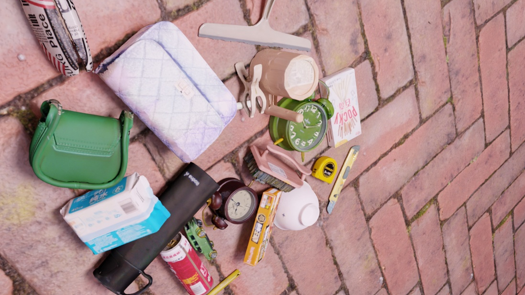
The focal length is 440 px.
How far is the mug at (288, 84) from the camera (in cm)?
79.7
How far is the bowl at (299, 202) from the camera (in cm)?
94.6
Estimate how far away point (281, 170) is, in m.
0.839
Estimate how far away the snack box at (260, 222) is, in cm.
89.2
